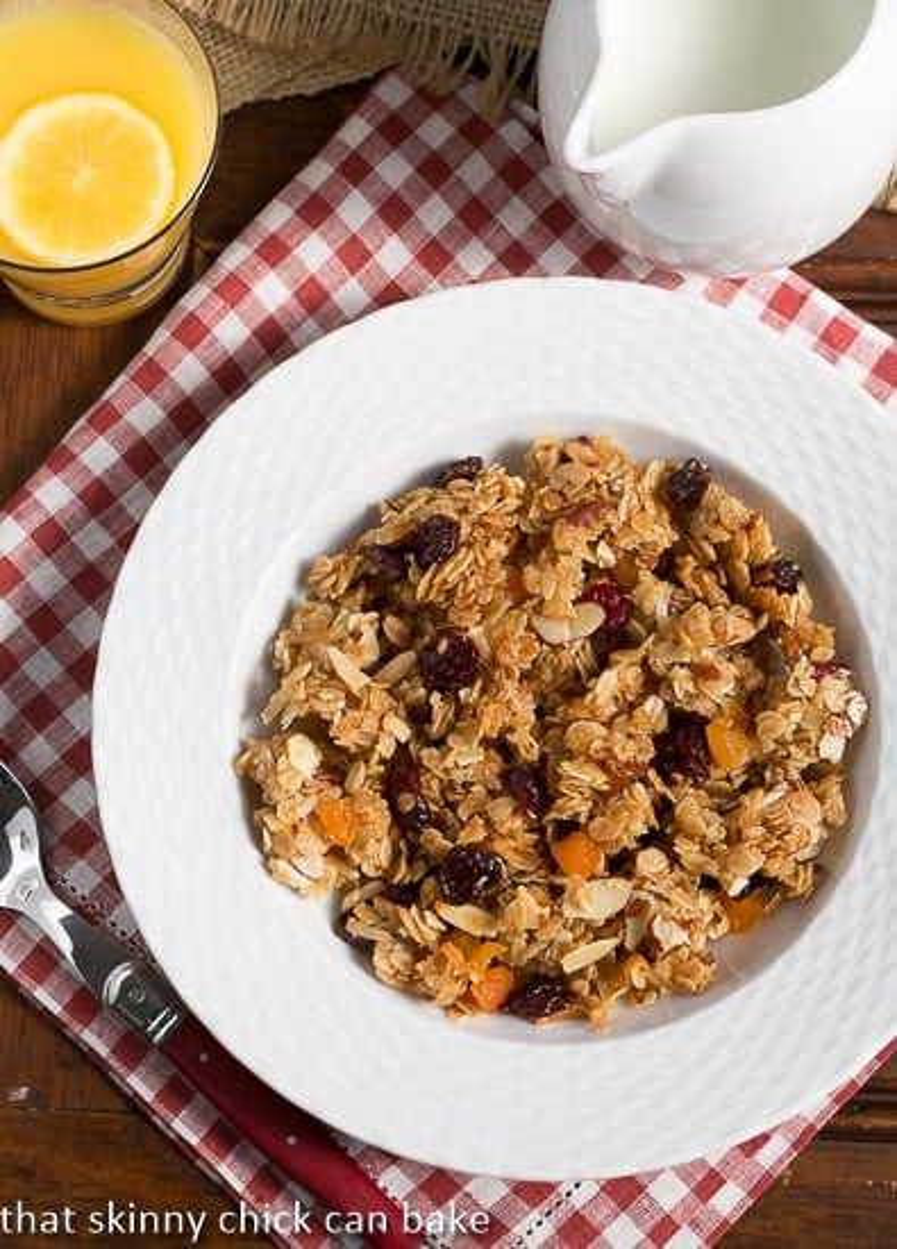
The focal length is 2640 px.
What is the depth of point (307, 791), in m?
0.67
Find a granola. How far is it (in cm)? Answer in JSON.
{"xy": [555, 732], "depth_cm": 67.6}
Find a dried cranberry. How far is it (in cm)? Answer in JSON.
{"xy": [405, 793], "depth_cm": 67.2}
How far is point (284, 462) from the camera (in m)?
0.69
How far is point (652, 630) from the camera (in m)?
0.68
